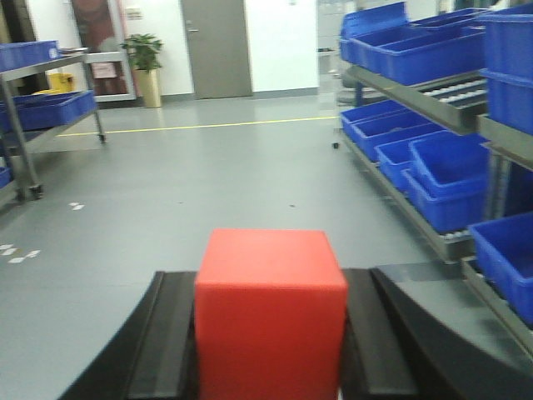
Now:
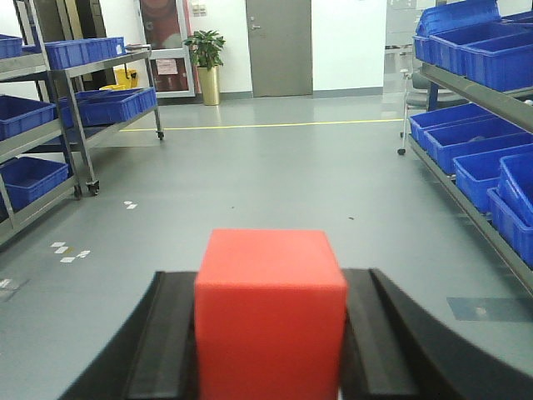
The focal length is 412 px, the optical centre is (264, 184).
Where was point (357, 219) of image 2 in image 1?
[298, 206]
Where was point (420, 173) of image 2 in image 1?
[352, 164]
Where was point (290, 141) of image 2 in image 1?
[233, 139]
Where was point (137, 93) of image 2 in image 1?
[76, 97]
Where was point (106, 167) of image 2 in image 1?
[47, 172]
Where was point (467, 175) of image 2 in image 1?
[387, 160]
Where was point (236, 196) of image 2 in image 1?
[183, 192]
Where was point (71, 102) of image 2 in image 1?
[7, 107]
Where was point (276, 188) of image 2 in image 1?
[221, 183]
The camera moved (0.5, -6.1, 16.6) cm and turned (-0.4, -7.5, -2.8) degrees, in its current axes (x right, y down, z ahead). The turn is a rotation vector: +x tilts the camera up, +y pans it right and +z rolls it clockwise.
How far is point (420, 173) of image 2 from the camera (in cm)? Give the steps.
Match in image 1: (352, 164)
Lens distortion: small
Without the rotation = (352, 164) rotated by (0.4, 7.5, 2.8) degrees = (411, 166)
Parallax in x = 411 - 420 = -9 px, too small to triangulate
Depth ~ 277.2 cm
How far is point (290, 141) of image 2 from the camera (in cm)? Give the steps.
Match in image 1: (233, 139)
Lens distortion: small
Without the rotation = (233, 139) rotated by (0.4, 7.5, 2.8) degrees = (289, 136)
Parallax in y = 136 - 141 = -5 px, too small to triangulate
Depth ~ 374.6 cm
